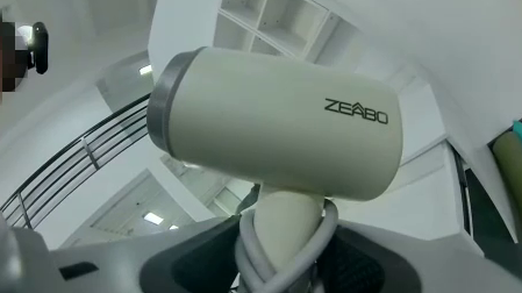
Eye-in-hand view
**Question:** Tell me the distance from the viewpoint to the hair dryer at (x=278, y=122).
(a) 76 mm (b) 44 mm (c) 25 mm
**Answer:** (a) 76 mm

**Question:** How wide does the hair dryer at (x=278, y=122) measure?
(a) 68 mm (b) 96 mm
**Answer:** (a) 68 mm

